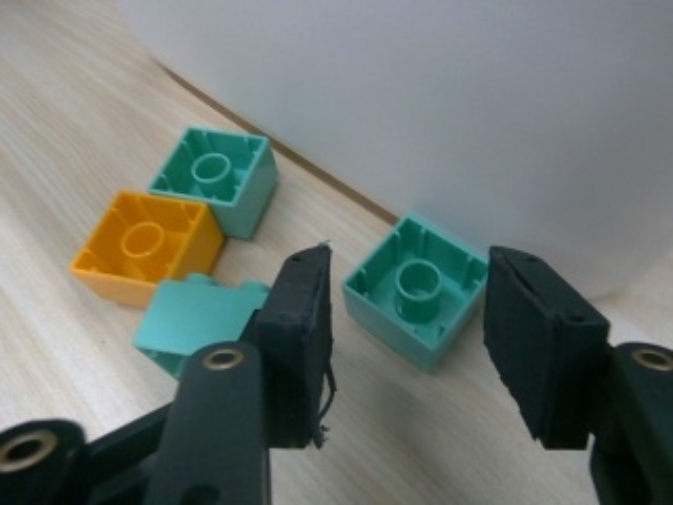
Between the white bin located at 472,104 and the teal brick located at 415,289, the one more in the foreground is the white bin.
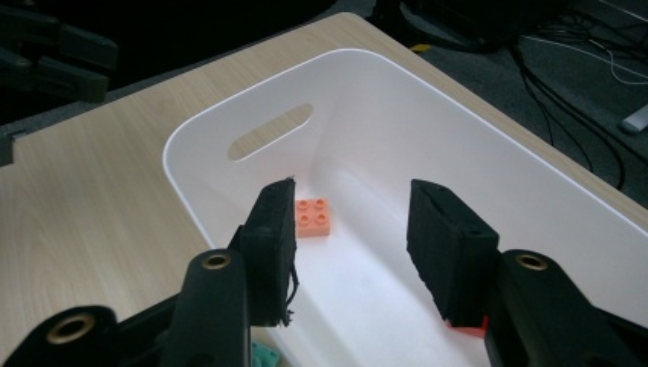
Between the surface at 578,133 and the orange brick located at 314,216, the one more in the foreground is the orange brick located at 314,216.
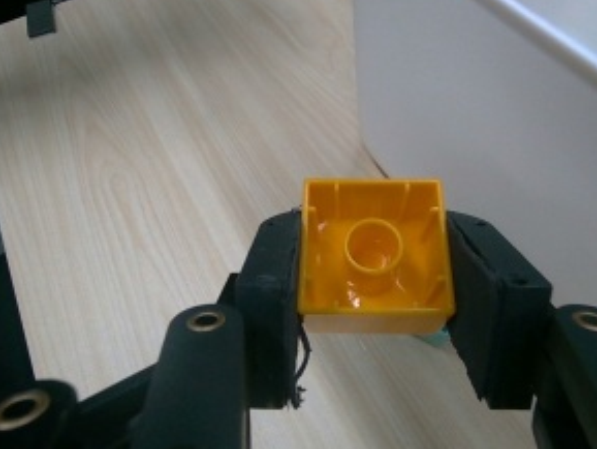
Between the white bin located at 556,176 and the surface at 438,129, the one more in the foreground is the white bin located at 556,176.
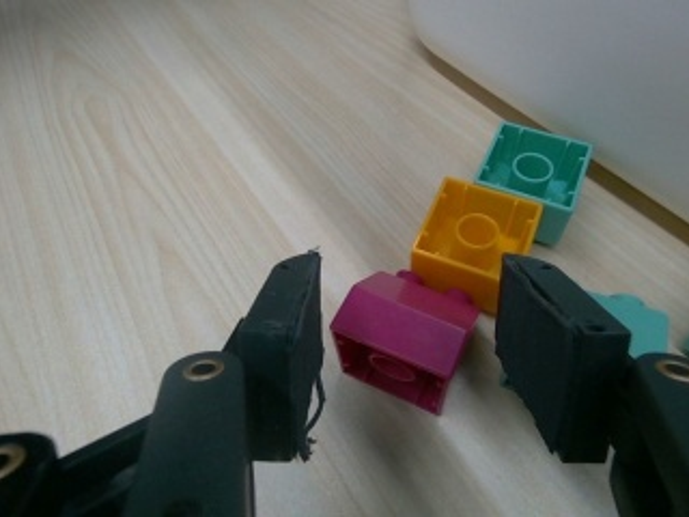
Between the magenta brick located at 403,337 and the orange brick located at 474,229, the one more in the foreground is the magenta brick.
